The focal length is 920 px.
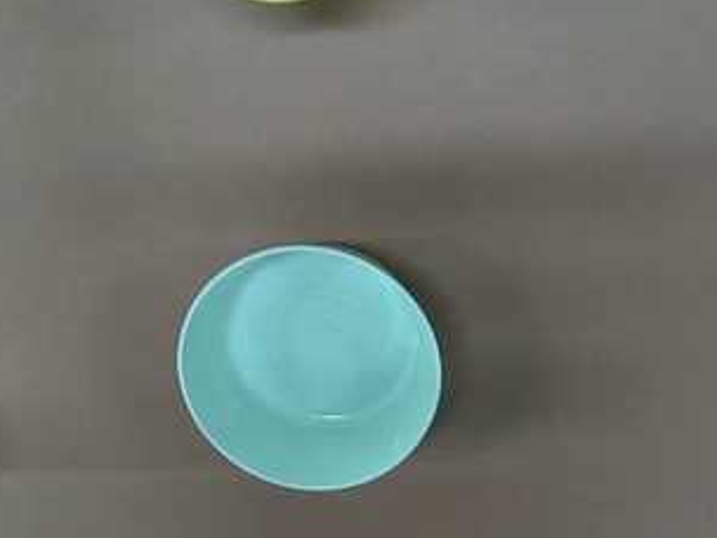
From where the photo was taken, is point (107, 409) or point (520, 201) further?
point (107, 409)

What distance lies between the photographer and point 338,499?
49.6 cm

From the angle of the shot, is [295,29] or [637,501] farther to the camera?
[637,501]

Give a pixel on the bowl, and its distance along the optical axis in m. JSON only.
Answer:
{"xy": [312, 366], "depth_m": 0.473}

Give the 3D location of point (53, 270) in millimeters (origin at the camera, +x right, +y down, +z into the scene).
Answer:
(-151, 2, 469)

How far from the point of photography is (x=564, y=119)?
41.7 cm

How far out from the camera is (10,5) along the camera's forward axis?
0.429 metres

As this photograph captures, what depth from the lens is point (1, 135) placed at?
0.449 m

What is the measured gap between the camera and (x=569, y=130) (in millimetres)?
418

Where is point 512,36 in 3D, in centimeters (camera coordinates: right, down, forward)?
(6.8, -10.0, 40.9)

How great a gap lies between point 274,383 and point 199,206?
9.9 centimetres

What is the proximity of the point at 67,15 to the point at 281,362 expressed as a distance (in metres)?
0.188

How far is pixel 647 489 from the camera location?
1.551 ft

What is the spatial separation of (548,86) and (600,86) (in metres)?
0.023

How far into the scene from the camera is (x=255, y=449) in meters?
0.462

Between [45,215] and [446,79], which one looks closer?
[446,79]

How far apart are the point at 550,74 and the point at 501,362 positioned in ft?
0.464

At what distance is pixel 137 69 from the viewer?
1.418 ft
